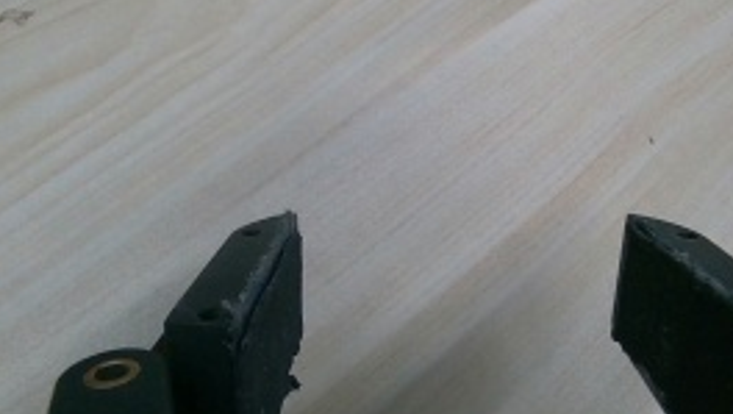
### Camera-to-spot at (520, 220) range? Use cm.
14.0 cm.

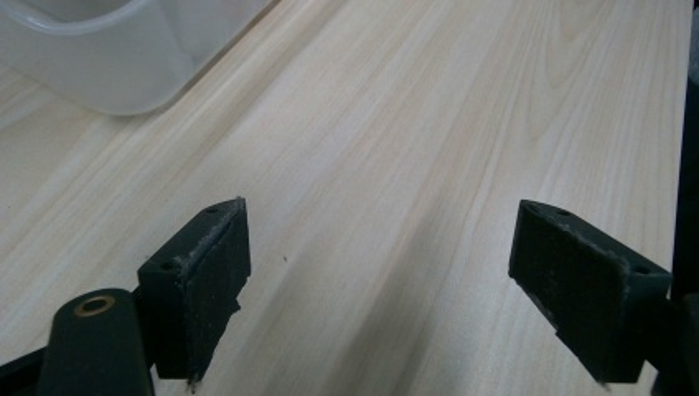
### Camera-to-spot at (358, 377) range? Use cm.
11.7 cm.

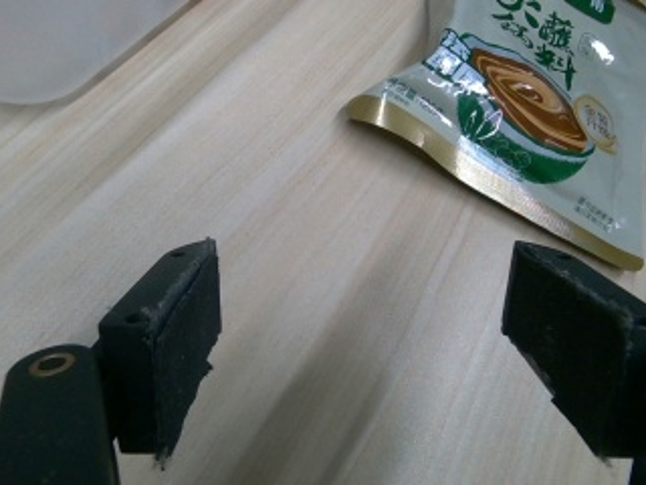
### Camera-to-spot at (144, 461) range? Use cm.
11.1 cm.

